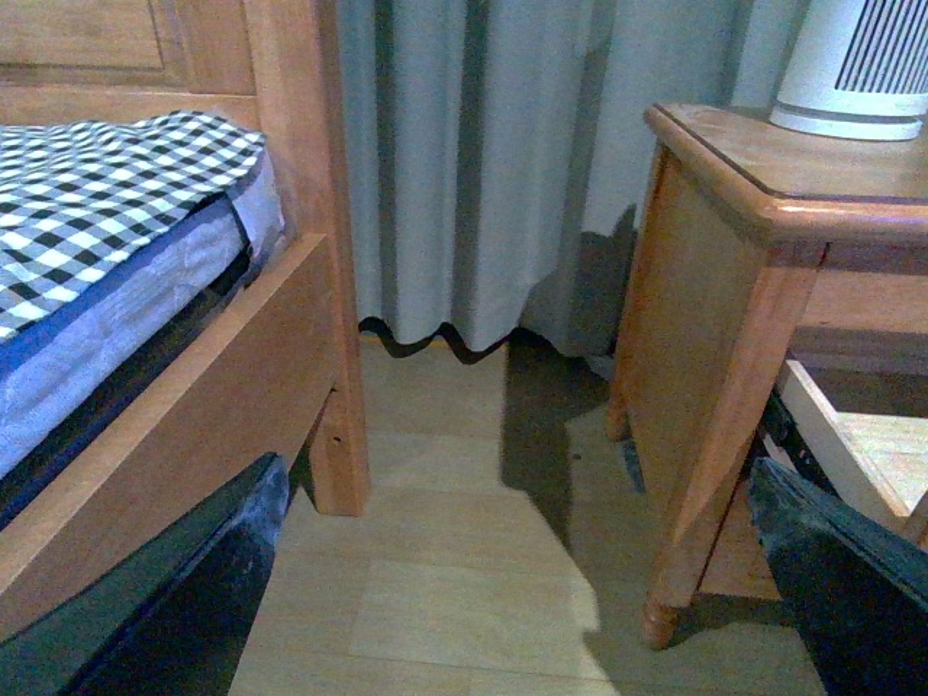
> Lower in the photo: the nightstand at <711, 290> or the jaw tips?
In the photo, the jaw tips appear lower than the nightstand at <711, 290>.
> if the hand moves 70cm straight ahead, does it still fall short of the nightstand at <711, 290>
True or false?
False.
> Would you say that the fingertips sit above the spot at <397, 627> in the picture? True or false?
True.
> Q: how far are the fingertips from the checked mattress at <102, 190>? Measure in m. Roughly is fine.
I'd put it at 0.34m.
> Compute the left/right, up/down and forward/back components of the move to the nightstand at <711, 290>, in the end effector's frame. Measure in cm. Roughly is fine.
Move the gripper 19cm to the right, 12cm down and 35cm forward.
